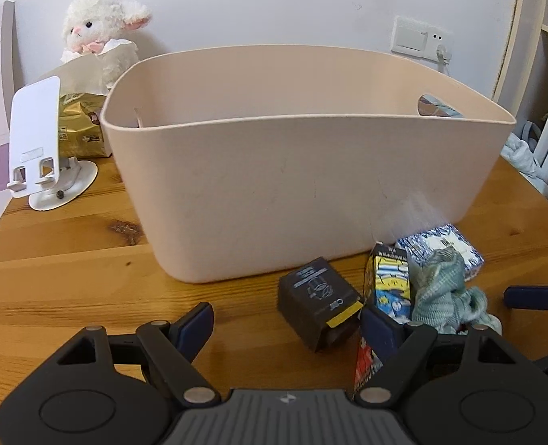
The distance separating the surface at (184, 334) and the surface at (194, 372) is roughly four centimetres.
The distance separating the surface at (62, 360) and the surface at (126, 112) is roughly seventeen centimetres.
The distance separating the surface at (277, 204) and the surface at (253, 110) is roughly twenty centimetres.
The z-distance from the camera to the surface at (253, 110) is thirty-one centimetres.
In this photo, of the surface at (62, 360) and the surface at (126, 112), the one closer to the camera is the surface at (62, 360).
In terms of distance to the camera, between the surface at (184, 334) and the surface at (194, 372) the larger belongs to the surface at (184, 334).
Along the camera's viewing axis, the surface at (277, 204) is fifteen centimetres out.
